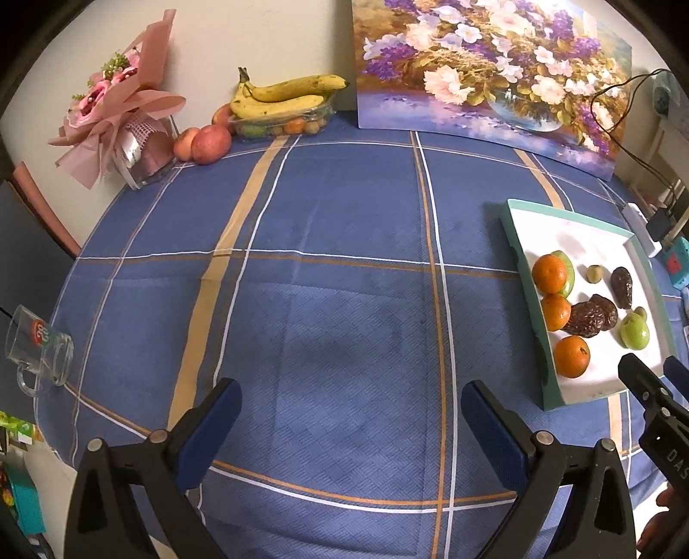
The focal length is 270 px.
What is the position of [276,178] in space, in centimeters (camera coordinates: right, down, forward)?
(-9.7, -16.9, 32.2)

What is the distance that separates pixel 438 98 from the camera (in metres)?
0.320

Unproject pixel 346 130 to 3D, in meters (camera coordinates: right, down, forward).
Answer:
(-0.002, -0.295, 0.384)

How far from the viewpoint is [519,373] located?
0.187m

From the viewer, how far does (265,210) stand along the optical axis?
292 millimetres

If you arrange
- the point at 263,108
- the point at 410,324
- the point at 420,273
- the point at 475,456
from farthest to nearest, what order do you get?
1. the point at 263,108
2. the point at 420,273
3. the point at 410,324
4. the point at 475,456

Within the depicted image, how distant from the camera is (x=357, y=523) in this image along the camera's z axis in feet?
0.467

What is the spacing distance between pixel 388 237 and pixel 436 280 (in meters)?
0.066

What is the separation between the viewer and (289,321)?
223 mm

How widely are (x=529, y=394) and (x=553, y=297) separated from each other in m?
0.088

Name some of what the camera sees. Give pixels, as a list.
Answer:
- clear fruit box (275, 130)
- glass mug (39, 348)
- tray (522, 240)
- pink bouquet (116, 112)

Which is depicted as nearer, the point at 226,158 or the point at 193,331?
the point at 193,331

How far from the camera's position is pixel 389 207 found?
0.280m

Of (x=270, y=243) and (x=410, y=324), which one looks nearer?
(x=410, y=324)

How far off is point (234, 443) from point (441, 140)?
0.485m

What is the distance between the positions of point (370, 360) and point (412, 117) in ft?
1.302

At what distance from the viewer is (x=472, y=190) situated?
0.290 meters

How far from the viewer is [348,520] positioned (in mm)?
144
